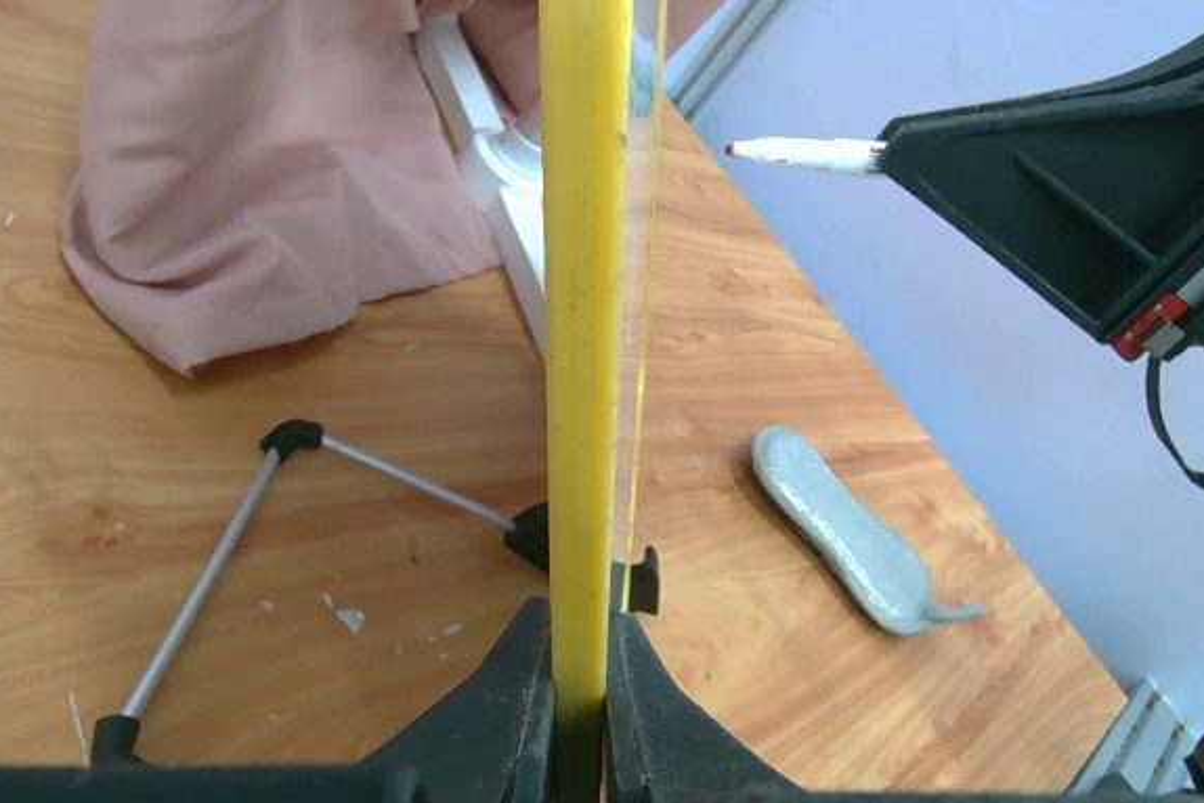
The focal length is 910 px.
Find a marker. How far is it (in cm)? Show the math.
Location: (823, 156)
Opposite edges: (726, 148), (877, 158)
Size in pixels = √((877 - 726)² + (158 - 148)²) = 151 px
True size ≈ 4.3 cm
Depth = focal length × true size / size in pixels = 910 × 4.3 / 151 = 25.9 cm
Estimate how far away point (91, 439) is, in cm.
29.5
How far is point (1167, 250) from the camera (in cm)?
24.8
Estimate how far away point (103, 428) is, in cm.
30.0
